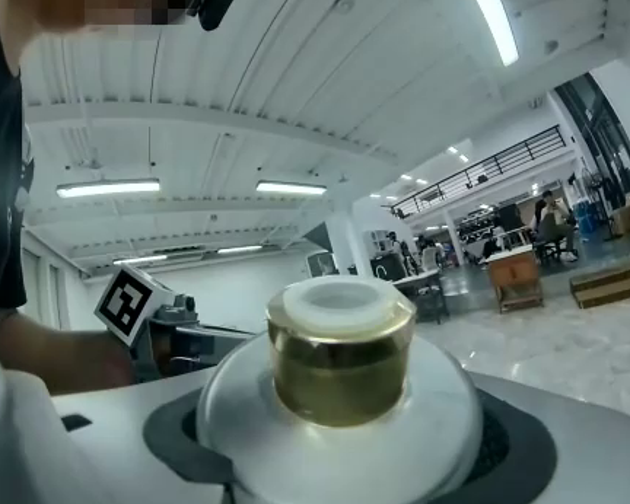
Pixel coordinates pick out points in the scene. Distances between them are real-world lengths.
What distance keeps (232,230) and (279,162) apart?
9.506ft

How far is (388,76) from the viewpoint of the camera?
1.859m

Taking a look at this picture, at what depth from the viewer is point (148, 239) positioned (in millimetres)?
4395

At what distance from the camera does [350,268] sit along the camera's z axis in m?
5.168

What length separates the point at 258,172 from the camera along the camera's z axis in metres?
3.251

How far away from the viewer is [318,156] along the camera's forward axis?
10.470ft

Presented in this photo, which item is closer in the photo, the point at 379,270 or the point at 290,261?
the point at 379,270

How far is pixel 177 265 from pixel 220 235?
1524 mm

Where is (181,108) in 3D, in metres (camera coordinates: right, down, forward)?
(-1.238, -1.297, 1.685)

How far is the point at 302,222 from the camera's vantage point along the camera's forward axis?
220.99 inches

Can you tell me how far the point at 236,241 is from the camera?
5435 mm

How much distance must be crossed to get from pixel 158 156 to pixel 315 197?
9.841 ft

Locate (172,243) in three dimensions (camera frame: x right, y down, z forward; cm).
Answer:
(-329.2, -19.8, 473.9)

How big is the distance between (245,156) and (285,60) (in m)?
1.444

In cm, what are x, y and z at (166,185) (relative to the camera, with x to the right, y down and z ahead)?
(-213.3, -94.8, 285.7)

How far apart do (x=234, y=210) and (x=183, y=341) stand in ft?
13.183

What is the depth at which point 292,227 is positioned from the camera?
19.057 feet

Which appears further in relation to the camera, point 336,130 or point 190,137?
point 336,130

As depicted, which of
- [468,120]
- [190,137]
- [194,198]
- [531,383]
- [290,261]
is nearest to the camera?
[531,383]

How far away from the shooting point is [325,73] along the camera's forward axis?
1759 mm

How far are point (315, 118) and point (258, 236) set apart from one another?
3.732m

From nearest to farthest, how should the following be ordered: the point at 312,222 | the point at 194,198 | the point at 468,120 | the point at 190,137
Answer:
the point at 190,137 < the point at 468,120 < the point at 194,198 < the point at 312,222

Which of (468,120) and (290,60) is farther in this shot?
(468,120)
